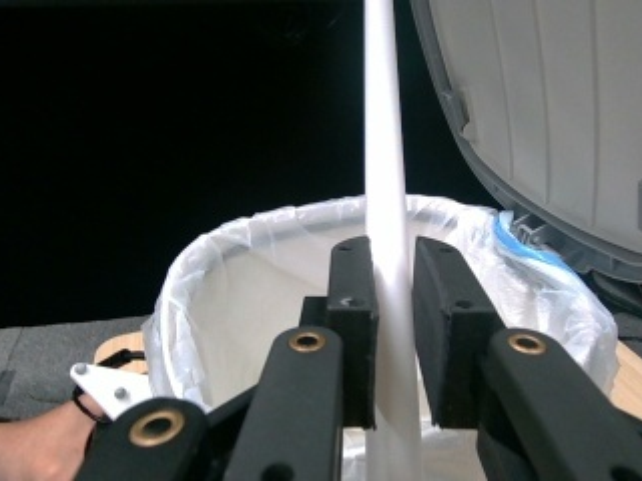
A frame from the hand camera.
1. Is pixel x=201, y=245 more in the foreground than pixel x=173, y=187? Write 1 for yes and 0 for no.
1
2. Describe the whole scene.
A black two-fingered gripper holds a long white rod over a bin lined with a translucent plastic bag. A grey ribbed lid or panel is at the upper right, and part of a person's arm with a dark band around it shows at the lower left. The background behind the bin is mostly black.
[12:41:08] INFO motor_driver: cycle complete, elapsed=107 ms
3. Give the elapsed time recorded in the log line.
107 ms
4. closer to camera: the lined bin at pixel x=255, y=291 or the point at pixel x=386, y=181?
It's the point at pixel x=386, y=181.
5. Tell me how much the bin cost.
I can't tell the bin's price from a photo.
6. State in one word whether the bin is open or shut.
Open
